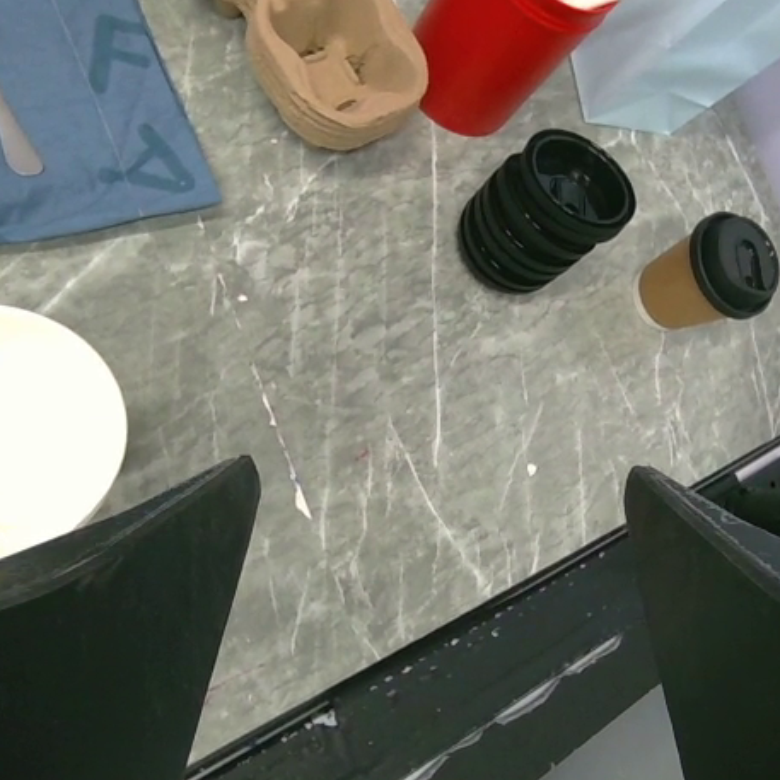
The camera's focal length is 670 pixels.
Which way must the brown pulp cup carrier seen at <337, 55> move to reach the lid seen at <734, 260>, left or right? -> right
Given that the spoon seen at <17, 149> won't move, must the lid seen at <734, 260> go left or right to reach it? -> left
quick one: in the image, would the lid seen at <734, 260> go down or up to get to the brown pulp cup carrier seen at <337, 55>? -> up
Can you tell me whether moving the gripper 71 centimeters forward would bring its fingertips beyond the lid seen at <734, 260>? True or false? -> true
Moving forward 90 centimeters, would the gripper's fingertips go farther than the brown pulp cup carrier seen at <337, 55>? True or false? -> true
